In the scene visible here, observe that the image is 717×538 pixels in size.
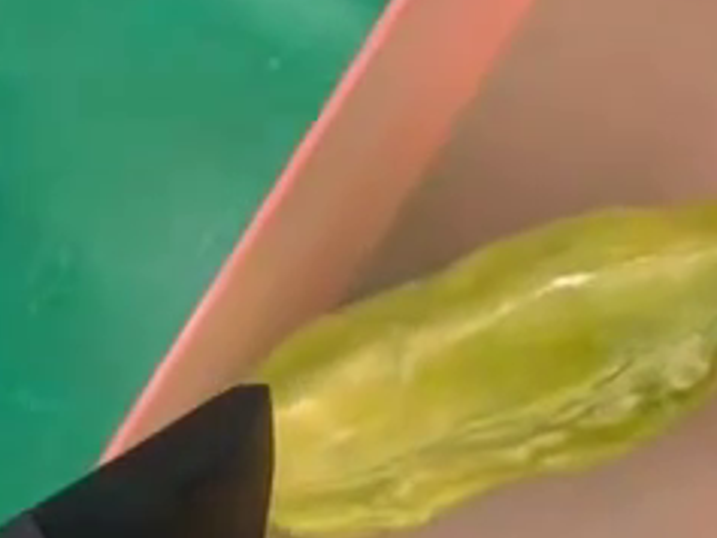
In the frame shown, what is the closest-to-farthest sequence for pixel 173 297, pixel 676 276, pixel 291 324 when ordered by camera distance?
pixel 676 276 → pixel 291 324 → pixel 173 297

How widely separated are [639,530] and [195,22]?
167mm

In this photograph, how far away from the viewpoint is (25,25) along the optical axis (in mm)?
269

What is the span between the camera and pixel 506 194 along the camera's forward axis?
9.15 inches

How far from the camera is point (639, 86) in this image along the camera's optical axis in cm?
22.5

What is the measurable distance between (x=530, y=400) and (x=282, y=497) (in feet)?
0.174

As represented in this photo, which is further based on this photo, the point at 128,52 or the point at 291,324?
the point at 128,52

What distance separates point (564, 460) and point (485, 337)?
3.1cm

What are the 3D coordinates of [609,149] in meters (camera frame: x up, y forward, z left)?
(0.028, 0.226, -0.059)

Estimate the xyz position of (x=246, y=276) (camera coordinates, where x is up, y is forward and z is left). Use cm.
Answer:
(-0.1, 18.7, 2.0)

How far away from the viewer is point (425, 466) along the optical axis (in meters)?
0.191

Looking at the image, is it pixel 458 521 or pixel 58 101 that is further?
pixel 58 101

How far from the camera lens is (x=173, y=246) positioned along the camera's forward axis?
0.843 ft

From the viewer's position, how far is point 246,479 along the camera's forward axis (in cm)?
9.4

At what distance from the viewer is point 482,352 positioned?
7.41 inches

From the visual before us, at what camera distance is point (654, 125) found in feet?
0.734

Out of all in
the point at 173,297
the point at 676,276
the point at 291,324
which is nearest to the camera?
the point at 676,276

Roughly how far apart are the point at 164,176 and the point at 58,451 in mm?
77

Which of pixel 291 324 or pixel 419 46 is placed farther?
pixel 291 324

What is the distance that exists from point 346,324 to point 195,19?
0.103m

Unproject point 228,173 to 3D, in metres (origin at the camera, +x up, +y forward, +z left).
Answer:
(0.024, 0.253, 0.032)

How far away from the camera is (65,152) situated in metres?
0.265

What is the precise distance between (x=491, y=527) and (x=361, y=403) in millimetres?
63
